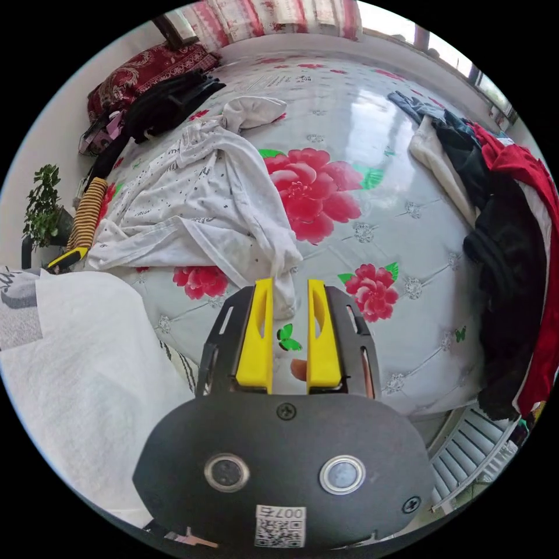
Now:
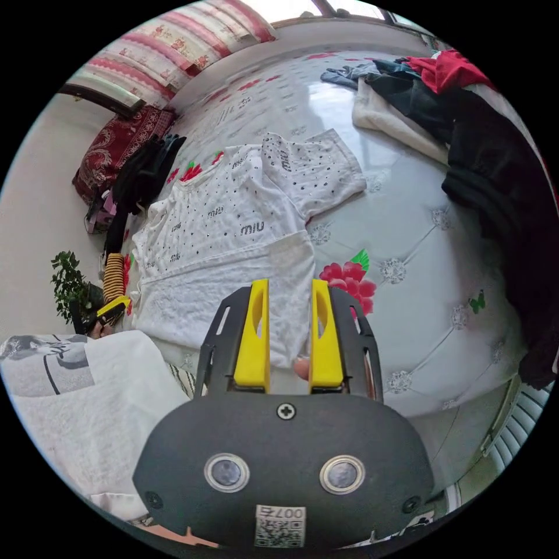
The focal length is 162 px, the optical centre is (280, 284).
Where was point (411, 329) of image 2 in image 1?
[414, 340]
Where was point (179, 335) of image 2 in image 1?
[158, 294]
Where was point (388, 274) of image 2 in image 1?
[410, 289]
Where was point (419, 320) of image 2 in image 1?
[420, 334]
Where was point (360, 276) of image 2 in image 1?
[387, 284]
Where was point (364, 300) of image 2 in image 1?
[385, 305]
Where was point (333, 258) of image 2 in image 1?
[370, 260]
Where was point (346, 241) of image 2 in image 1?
[383, 249]
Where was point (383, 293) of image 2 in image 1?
[401, 304]
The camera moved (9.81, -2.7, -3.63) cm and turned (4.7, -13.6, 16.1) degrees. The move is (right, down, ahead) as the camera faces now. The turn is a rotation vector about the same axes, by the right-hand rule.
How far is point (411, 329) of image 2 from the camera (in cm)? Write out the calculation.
Match in image 1: (414, 340)
Lens distortion: too large to triangulate
Depth ≈ 17.6 cm
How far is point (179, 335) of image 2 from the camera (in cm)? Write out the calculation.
Match in image 1: (158, 294)
Lens distortion: too large to triangulate
Depth ≈ 35.0 cm
